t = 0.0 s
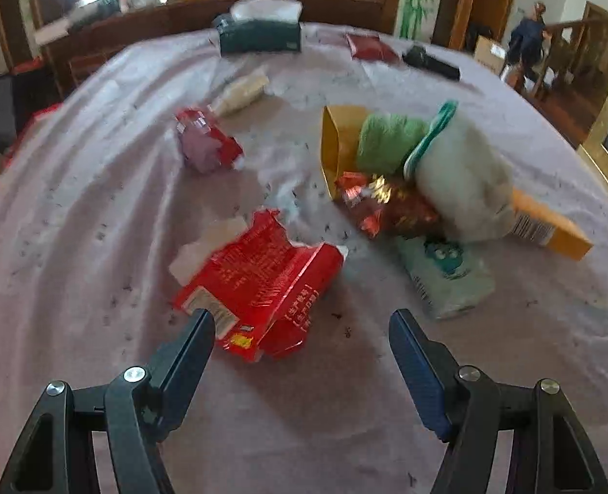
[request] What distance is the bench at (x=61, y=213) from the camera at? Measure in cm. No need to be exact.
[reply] 21 centimetres.
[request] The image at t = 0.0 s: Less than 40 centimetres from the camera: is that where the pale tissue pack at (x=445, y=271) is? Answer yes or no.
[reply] Yes.
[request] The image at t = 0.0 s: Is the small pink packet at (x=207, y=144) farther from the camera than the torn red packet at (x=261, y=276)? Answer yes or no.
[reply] Yes.
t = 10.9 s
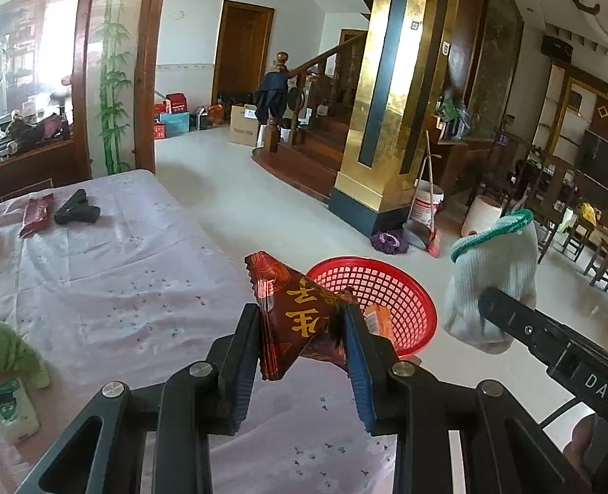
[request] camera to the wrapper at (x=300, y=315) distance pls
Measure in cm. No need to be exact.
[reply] 11 centimetres.
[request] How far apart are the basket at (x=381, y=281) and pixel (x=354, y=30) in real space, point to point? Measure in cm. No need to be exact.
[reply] 548 centimetres.
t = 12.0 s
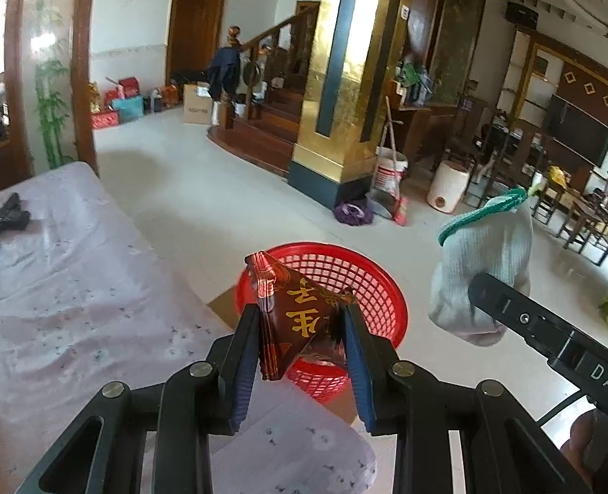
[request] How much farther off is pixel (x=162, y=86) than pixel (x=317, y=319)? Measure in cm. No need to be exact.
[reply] 363 centimetres.
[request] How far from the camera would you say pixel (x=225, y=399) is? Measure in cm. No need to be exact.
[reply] 7 centimetres.
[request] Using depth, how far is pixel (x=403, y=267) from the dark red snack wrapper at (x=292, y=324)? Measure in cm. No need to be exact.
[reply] 173 centimetres.
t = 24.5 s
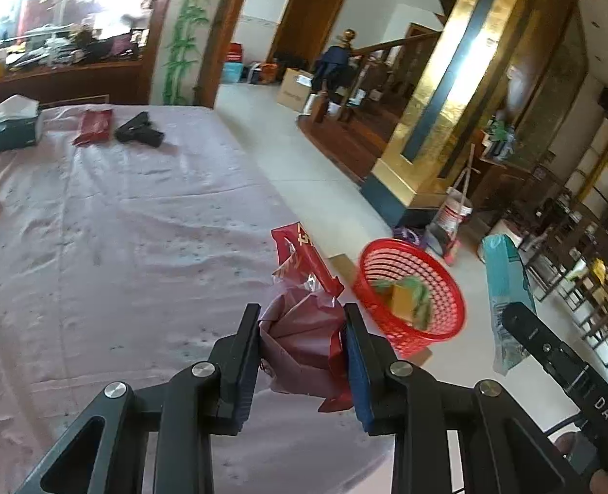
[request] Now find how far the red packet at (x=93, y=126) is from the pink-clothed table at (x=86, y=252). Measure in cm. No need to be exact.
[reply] 37 centimetres.
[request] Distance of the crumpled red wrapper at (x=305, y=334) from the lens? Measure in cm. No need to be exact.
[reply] 11 centimetres.
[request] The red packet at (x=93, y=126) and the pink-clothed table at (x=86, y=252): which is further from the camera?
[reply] The red packet.
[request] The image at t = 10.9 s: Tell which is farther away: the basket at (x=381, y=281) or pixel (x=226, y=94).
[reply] Pixel (x=226, y=94).
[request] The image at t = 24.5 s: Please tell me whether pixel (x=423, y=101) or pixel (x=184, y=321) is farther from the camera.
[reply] Pixel (x=423, y=101).
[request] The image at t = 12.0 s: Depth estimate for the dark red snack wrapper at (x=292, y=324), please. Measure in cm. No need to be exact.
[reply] 10 centimetres.
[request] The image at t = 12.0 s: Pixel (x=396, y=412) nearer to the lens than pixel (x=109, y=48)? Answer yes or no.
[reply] Yes.
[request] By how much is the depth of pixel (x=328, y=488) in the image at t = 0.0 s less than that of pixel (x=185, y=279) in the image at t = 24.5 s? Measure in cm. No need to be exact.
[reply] 23 centimetres.
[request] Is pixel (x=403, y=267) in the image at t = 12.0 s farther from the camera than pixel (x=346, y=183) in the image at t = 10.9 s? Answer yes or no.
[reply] No.
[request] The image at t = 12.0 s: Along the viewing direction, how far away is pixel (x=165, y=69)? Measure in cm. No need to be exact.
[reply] 363 centimetres.
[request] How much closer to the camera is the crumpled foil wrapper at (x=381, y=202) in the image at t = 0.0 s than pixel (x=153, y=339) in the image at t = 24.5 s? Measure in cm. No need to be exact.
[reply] 11 centimetres.
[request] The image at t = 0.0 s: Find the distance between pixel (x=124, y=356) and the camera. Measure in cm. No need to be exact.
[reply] 15 centimetres.
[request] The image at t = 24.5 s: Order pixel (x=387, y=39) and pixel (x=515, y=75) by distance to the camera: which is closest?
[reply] Pixel (x=515, y=75).
